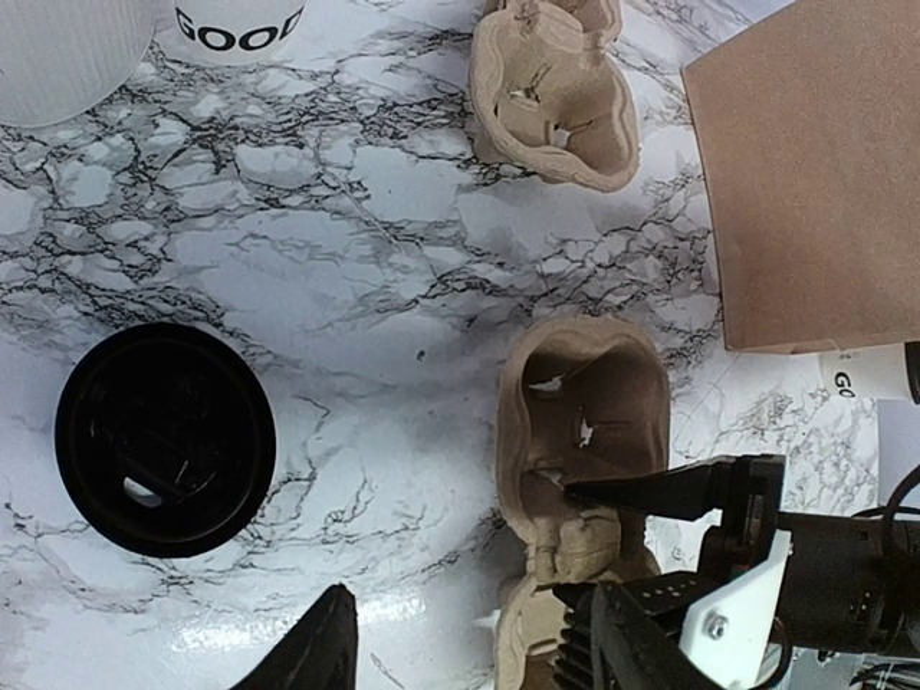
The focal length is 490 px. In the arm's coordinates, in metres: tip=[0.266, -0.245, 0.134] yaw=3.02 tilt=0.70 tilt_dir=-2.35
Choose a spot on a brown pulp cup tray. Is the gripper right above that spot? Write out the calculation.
Brown pulp cup tray: at (554, 108)
Where the gripper would land: (345, 502)
Offset right in the picture ≈ 0.121 m
Offset up in the picture ≈ 0.223 m
Picture right, in the arm's axes = (cos(yaw), sin(yaw)) = (cos(3.02), sin(3.02)) = (-0.993, 0.121)
Picture up, in the arm's axes = (-sin(yaw), cos(yaw)) = (-0.121, -0.993)
Move = offset right · picture right + offset up · picture up = 0.121 · (-0.993, 0.121) + 0.223 · (-0.121, -0.993) = (-0.147, -0.207) m
Target = tip + move = (0.266, -0.245) + (-0.147, -0.207) = (0.119, -0.452) m
Distance to move = √((-0.147)² + (-0.207)²) = 0.254 m
Lined up (within 0.02 m)? 0.254 ≥ 0.02, so no
